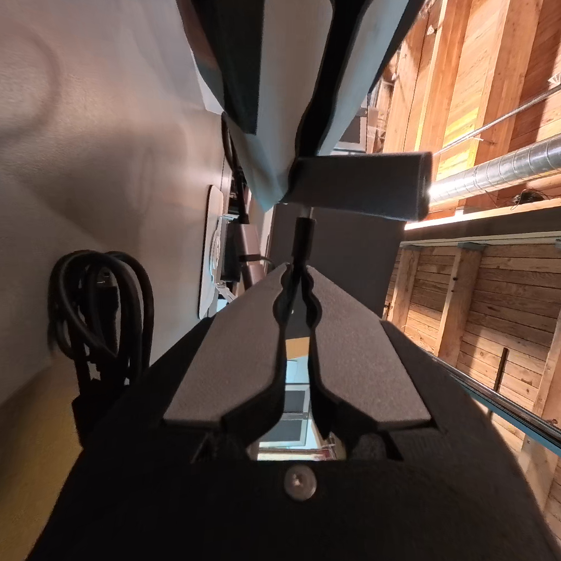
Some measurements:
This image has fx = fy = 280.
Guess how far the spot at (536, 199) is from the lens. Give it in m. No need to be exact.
about 2.07 meters
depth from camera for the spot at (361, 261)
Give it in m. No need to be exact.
about 0.60 meters
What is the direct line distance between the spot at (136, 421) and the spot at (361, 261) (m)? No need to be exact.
about 0.58 meters
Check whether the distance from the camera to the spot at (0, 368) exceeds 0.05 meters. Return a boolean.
true
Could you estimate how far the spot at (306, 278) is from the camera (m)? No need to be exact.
about 0.12 meters
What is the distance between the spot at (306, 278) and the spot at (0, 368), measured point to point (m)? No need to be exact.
about 0.11 meters
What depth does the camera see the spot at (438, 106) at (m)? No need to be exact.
about 4.17 meters
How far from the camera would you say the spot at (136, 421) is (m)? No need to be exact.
about 0.06 meters
